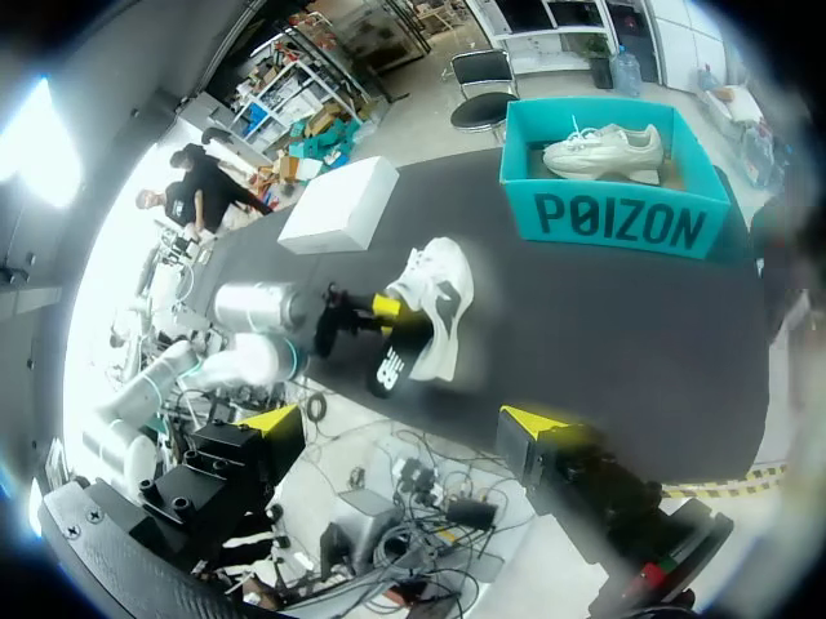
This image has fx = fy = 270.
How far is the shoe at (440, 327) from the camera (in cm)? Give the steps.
Actual size ≈ 24.4 cm
Edge pixels: (420, 250), (454, 376)
Size in the image = √((454 − 420)² + (376 − 250)²) = 131 px
Distance from the camera = focal length × actual size / size in the image = 270 × 24.4 / 131 = 50.3 cm
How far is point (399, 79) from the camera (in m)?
3.27
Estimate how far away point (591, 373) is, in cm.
34.5
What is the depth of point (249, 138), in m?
3.61
